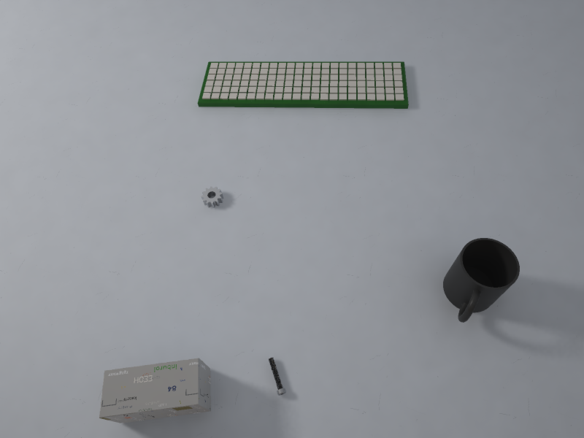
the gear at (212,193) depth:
76 cm
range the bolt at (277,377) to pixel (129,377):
20 cm
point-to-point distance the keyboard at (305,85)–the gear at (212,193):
32 cm
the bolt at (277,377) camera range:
59 cm
